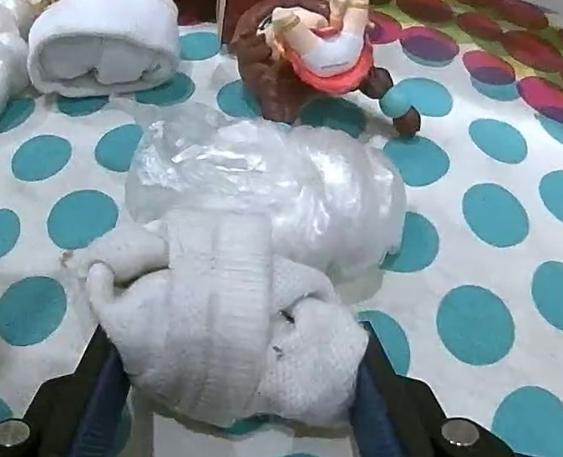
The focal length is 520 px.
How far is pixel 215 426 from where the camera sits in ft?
0.399

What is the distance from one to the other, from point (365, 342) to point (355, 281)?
0.042m

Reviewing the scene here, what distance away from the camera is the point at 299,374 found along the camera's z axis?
0.100 metres

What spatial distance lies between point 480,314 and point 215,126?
91 millimetres

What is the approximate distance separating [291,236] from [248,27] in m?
0.096

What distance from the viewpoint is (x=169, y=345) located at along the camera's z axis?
9.5 centimetres

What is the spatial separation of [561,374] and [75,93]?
20.3 centimetres

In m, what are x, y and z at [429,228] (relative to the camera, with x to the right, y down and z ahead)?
(0.047, 0.000, 0.158)

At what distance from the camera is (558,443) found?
0.377 feet

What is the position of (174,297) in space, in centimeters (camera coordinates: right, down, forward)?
(-2.0, 1.3, 9.7)

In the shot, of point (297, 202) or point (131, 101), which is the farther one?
point (131, 101)

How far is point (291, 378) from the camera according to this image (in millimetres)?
100

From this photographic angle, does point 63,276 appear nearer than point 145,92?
Yes

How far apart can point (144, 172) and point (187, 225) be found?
0.026m

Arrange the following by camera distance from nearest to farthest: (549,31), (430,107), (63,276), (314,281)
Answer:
(314,281) → (63,276) → (430,107) → (549,31)

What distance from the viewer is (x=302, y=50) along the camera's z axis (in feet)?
0.496

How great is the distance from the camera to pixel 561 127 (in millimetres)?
188

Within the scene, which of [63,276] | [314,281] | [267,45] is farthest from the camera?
[267,45]

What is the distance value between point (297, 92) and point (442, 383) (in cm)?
10.5

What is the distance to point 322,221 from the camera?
0.118 m

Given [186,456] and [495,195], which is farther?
[495,195]

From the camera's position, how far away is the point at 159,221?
10.9 centimetres

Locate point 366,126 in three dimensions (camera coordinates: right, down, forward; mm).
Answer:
(32, -37, 187)
